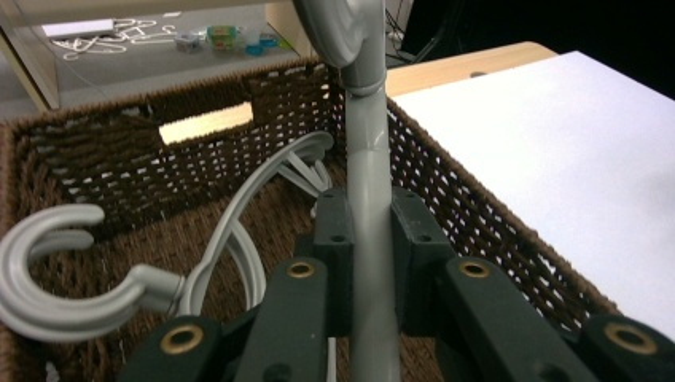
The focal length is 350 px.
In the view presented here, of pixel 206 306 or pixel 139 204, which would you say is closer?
pixel 206 306

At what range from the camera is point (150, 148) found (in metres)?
0.28

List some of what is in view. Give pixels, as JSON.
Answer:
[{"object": "grey plastic hanger", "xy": [366, 159]}]

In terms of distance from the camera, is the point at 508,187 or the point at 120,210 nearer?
the point at 120,210

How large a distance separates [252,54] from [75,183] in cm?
179.9

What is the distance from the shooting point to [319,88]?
340 mm

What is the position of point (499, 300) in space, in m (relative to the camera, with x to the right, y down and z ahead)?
(0.030, 0.020, 0.062)

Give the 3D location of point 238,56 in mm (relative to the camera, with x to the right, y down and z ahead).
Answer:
(-530, -724, 1858)

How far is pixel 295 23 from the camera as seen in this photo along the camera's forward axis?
182.1 cm

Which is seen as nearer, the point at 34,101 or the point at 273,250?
the point at 273,250

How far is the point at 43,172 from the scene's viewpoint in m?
0.24

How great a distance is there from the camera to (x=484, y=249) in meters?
0.24

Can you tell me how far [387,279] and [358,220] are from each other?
1.8cm

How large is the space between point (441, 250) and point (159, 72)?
193.2 centimetres

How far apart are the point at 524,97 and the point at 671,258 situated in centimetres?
29.4

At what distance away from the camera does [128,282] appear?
17.1 centimetres

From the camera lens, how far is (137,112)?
10.23 inches

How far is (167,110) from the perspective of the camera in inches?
10.69
